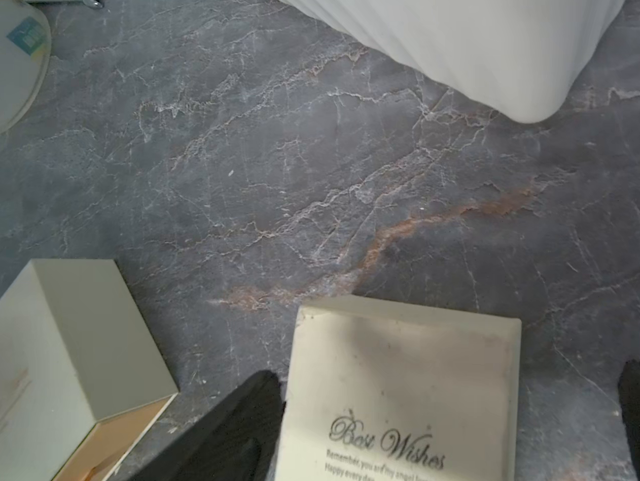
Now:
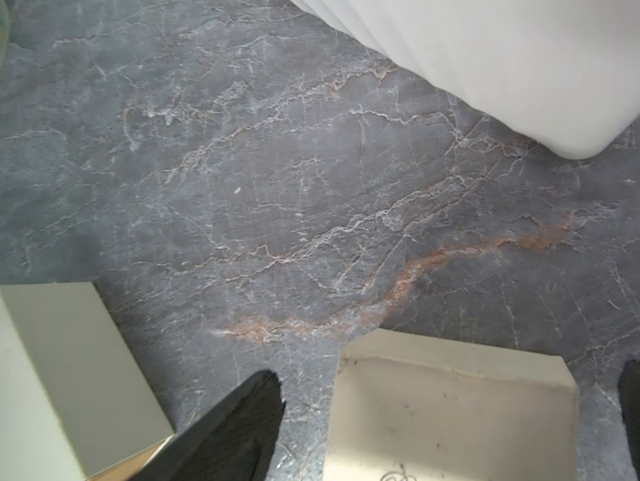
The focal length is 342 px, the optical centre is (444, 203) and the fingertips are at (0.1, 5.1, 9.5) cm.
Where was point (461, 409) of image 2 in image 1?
[403, 359]
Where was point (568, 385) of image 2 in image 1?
[503, 336]
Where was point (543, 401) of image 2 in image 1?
[479, 351]
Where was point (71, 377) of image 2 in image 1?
[89, 337]
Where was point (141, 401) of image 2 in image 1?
[151, 362]
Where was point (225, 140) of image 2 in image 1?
[221, 128]
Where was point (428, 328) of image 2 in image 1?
[396, 294]
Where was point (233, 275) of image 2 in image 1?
[227, 250]
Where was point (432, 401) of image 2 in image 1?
[378, 351]
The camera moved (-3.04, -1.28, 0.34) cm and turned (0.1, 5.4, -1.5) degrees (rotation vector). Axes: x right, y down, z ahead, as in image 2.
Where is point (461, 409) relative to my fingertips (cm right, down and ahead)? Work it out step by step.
In image 1: (403, 359)
Lens distortion: small
With the camera's turn undone = (403, 359) rotated by (-0.1, -5.4, 1.5) degrees = (366, 361)
Shift in x = 366 - 461 = -95 px
Pixels from centre = 366 - 444 = -78 px
Depth = (focal length * move right - pixels from centre * move ahead) / shift = (342 * (-3.04) - (-78) * 0.34) / (-95) = (-1039.68 - (-26.52)) / (-95) = -1013.16 / (-95) = 10.7 cm
Right of the camera: about 0.5 cm
Down from the camera: about 6.1 cm
From the fingertips = (right, down, depth) - fingertips = (0.5, 6.1, 10.7) - (0.1, 5.1, 9.5) = (0.4, 1.0, 1.2) cm
Would the fingertips close on that exact spot? maybe
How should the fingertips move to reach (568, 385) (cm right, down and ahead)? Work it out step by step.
In image 1: (503, 336)
Lens distortion: small
With the camera's turn undone = (503, 336) rotated by (-0.1, -5.4, 1.5) degrees = (467, 336)
Shift in x = 467 - 568 = -101 px
Pixels from centre = 467 - 444 = 23 px
Depth = (focal length * move right - pixels from centre * move ahead) / shift = (342 * (-3.04) - 23 * 0.34) / (-101) = (-1039.68 - 7.82) / (-101) = -1047.5 / (-101) = 10.4 cm
Right of the camera: about 3.8 cm
Down from the camera: about 5.2 cm
From the fingertips = (right, down, depth) - fingertips = (3.8, 5.2, 10.4) - (0.1, 5.1, 9.5) = (3.7, 0.1, 0.9) cm
Would the fingertips close on that exact spot? maybe
